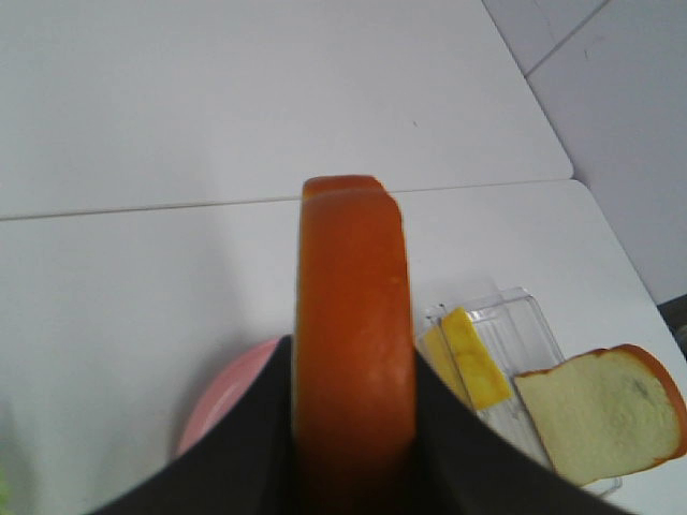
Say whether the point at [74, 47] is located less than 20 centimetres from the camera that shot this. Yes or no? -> No.
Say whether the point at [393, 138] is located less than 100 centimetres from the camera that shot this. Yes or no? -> Yes.
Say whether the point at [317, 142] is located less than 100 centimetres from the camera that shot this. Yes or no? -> Yes.
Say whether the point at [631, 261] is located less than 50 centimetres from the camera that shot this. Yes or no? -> No.
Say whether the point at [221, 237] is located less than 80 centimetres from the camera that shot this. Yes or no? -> Yes.
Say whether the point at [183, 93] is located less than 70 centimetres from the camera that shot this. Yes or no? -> Yes.
